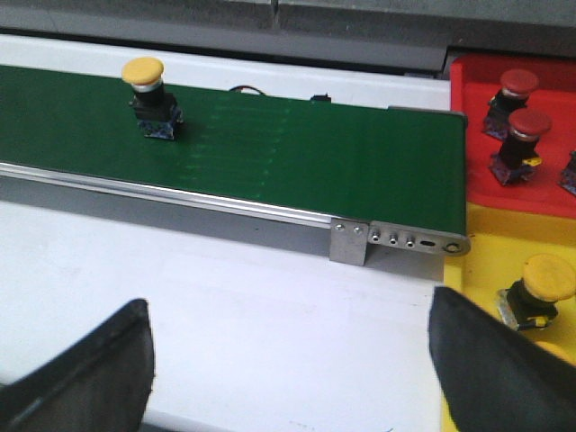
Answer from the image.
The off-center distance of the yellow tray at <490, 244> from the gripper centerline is 19.4 centimeters to the right.
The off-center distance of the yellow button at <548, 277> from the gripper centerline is 18.6 centimeters to the right.
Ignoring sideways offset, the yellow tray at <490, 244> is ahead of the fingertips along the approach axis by 29.4 centimeters.
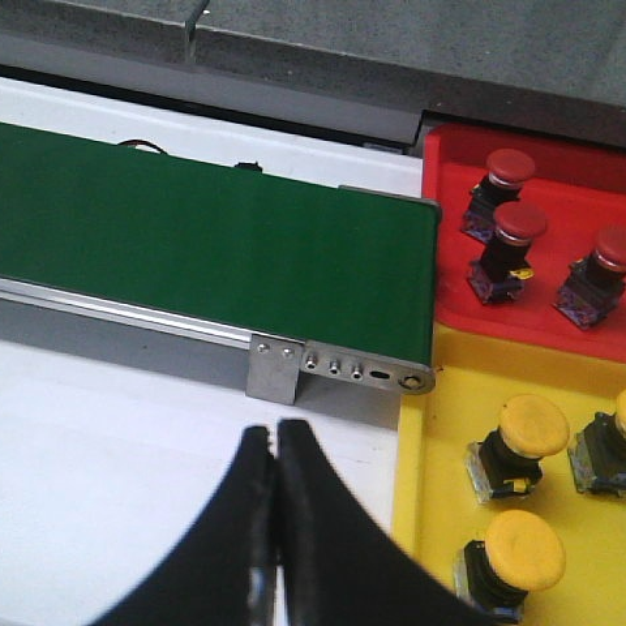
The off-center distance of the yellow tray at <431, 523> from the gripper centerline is 9.3 centimeters to the right.
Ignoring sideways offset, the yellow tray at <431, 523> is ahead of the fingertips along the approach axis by 22.1 centimeters.
